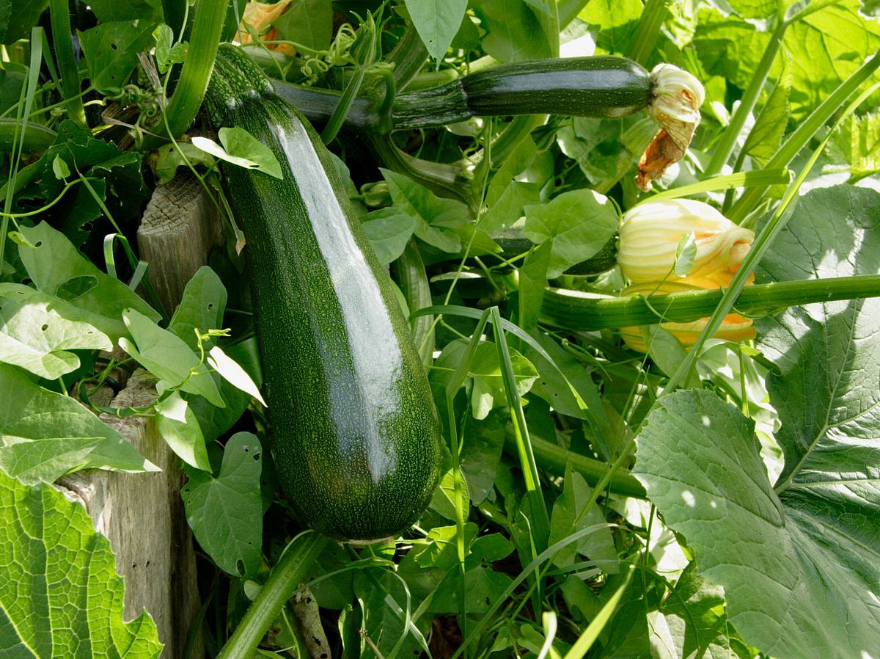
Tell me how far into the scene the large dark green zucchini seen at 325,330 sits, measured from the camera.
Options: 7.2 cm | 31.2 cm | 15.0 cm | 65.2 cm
65.2 cm
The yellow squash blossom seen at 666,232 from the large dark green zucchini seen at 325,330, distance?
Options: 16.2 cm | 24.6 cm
24.6 cm
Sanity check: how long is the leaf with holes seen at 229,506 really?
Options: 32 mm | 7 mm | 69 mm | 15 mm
69 mm
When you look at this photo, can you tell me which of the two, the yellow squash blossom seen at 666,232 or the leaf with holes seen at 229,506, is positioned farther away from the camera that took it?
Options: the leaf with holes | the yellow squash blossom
the yellow squash blossom
